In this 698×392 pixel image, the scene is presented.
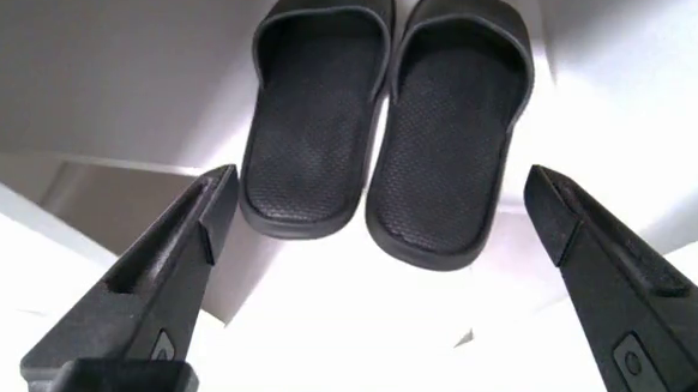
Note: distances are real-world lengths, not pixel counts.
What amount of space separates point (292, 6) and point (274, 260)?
11.39 inches

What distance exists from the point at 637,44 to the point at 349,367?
487 mm

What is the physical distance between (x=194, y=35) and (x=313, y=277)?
0.277 metres

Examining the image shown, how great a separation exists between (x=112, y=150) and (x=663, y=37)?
0.313m

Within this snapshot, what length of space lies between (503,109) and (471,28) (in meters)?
0.060

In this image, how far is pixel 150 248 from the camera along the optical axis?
0.279 feet

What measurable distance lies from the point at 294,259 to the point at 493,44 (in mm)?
312

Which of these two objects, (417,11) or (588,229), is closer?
(588,229)

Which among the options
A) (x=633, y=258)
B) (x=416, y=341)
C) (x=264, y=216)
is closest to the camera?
(x=633, y=258)

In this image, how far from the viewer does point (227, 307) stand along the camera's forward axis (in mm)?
433

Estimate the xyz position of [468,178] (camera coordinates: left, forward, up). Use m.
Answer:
(-0.070, 0.228, 0.011)

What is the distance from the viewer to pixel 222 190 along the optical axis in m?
0.108

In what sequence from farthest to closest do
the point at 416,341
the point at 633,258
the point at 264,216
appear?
the point at 416,341 > the point at 264,216 > the point at 633,258

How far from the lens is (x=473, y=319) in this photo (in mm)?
409

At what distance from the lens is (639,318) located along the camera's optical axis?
74mm

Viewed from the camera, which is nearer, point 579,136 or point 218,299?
point 579,136

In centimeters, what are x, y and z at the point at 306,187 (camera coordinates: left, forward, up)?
(2.5, 23.0, 0.5)

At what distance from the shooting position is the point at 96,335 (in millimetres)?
66

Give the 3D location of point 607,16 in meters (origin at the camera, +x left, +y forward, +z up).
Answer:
(-0.154, 0.228, 0.108)

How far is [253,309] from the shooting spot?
0.434 meters

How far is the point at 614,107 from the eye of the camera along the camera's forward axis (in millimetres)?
206

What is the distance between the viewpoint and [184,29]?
28.7cm

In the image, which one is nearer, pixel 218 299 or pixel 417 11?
pixel 417 11
